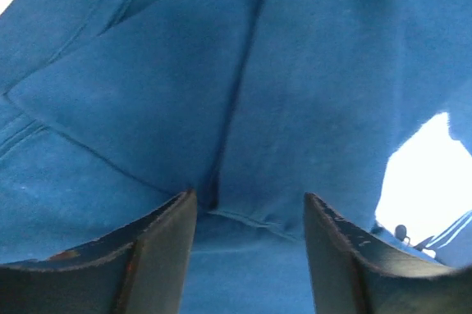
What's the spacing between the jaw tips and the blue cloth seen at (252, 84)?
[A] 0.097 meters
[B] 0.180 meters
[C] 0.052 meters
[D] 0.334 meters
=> C
